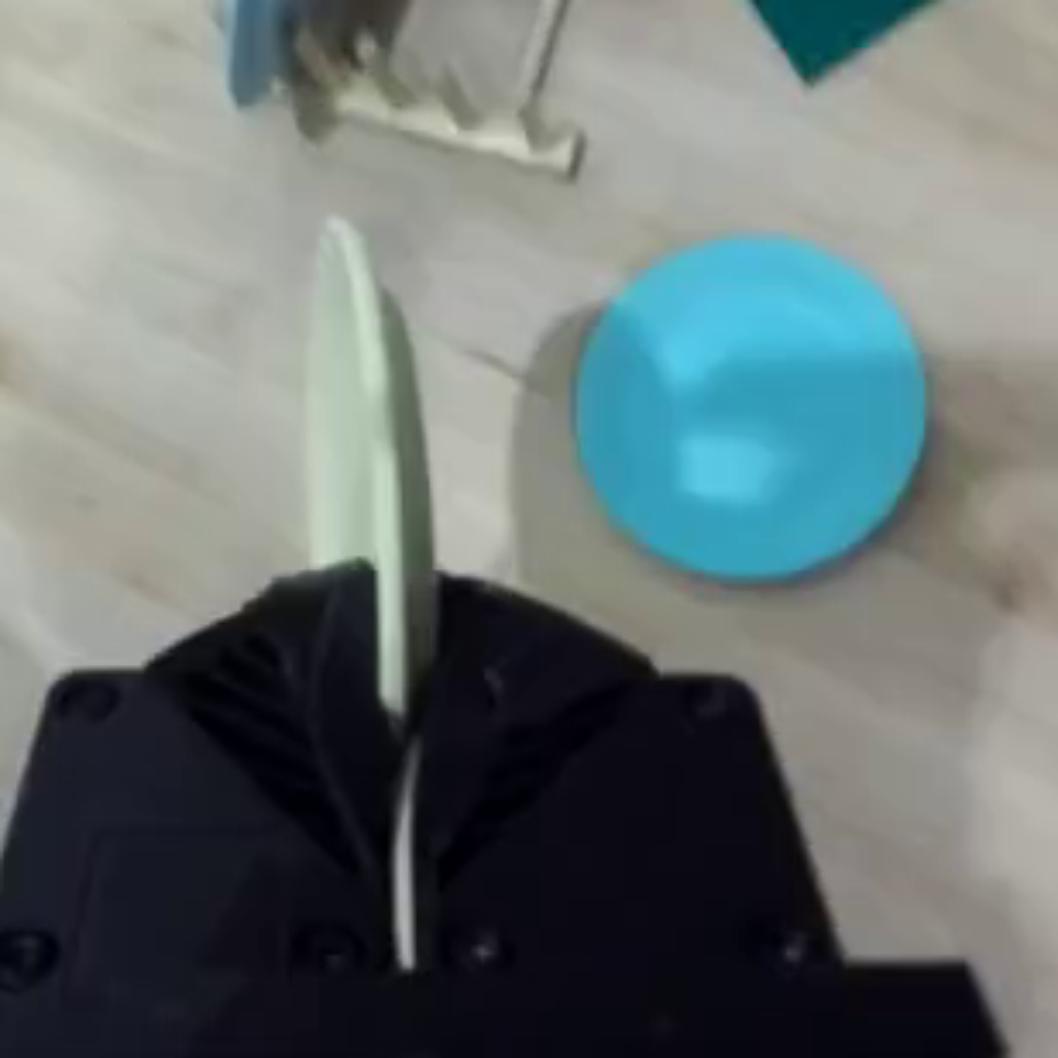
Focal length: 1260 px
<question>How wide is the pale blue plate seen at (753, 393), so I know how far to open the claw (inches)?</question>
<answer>4.5in</answer>
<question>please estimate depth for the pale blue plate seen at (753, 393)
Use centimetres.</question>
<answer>42.7cm</answer>
